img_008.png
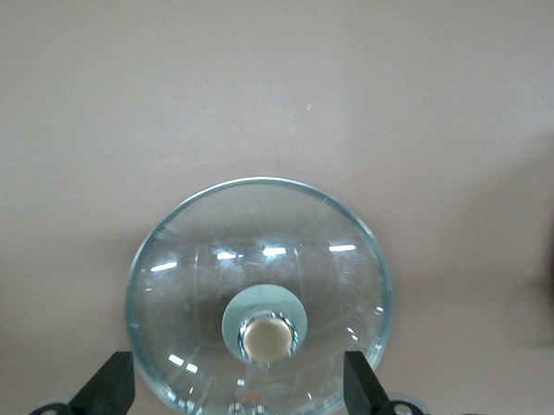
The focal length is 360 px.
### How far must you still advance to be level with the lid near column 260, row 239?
Approx. 15.5 centimeters

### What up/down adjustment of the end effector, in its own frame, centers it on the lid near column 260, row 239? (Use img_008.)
Up by 3.6 centimeters

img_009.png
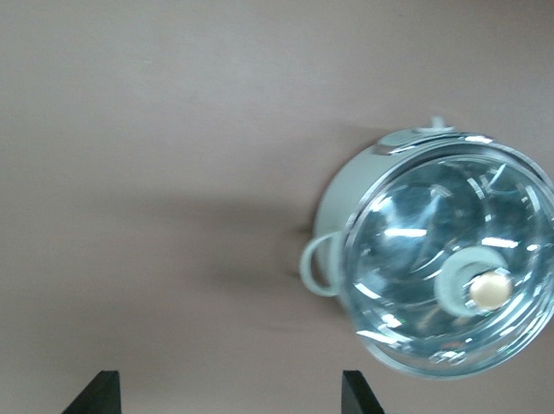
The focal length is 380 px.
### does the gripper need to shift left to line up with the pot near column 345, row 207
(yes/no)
No

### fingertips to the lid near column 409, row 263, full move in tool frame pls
Right by 20.6 centimeters, up by 0.1 centimeters, forward by 31.9 centimeters

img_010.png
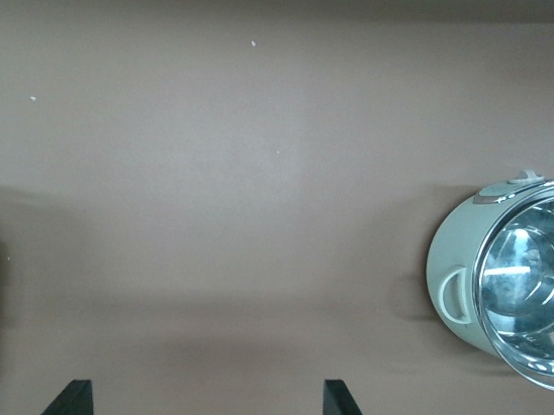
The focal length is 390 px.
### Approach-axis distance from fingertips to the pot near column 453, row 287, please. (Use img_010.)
Approx. 33.2 centimeters

